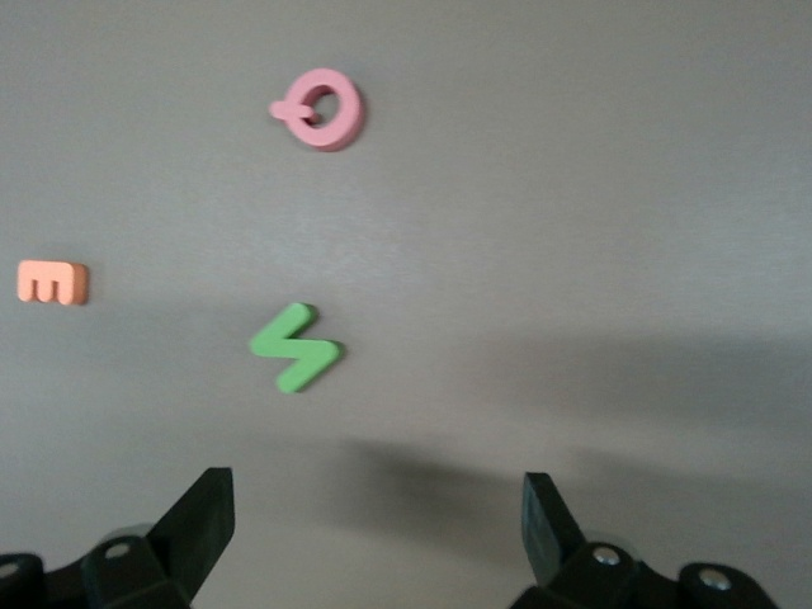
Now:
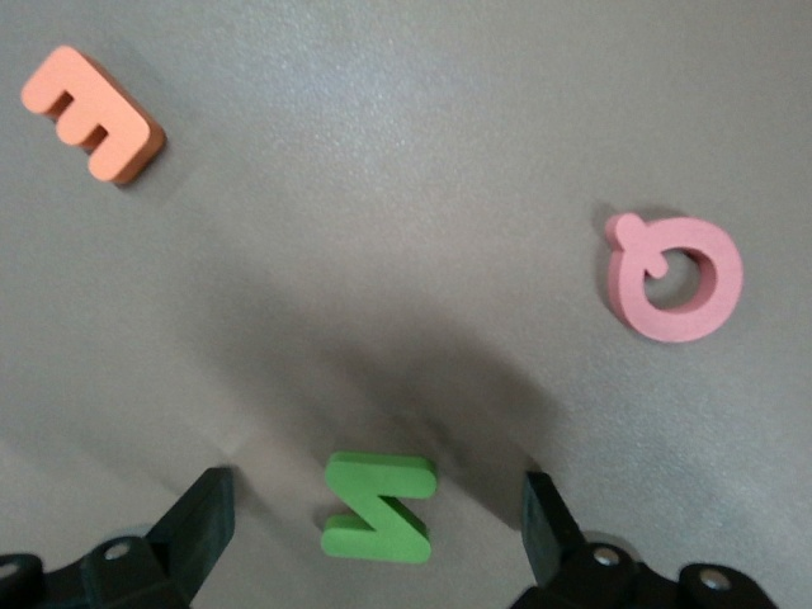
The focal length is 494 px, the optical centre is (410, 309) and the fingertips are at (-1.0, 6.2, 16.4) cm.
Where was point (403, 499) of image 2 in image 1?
[300, 330]
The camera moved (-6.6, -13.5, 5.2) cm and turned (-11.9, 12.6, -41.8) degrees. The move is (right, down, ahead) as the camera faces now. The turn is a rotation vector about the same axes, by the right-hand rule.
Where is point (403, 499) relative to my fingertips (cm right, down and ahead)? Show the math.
In image 1: (300, 330)
Lens distortion: small
With the camera's turn undone = (300, 330) rotated by (11.9, -12.6, 41.8) degrees = (237, 104)
Parallax in y = 104 - 499 = -395 px
Pixels from centre = 104 - 309 = -205 px
Depth = (focal length · move down - pixels from centre · move ahead) / parallax = (494 · (-13.5) - (-205) · 5.2) / (-395) = (-6669 - (-1066)) / (-395) = -5603 / (-395) = 14.2 cm
Right of the camera = (x - centre x) · depth / focal length = (403 - 410) · 14.2 / 494 = -0.2 cm
Down from the camera = (y - centre y) · depth / focal length = (499 - 309) · 14.2 / 494 = 5.5 cm
Offset = (right, down, depth) - fingertips = (-0.2, 5.5, 14.2) - (-1.0, 6.2, 16.4) = (0.8, -0.7, -2.2) cm
Between the fingers? yes
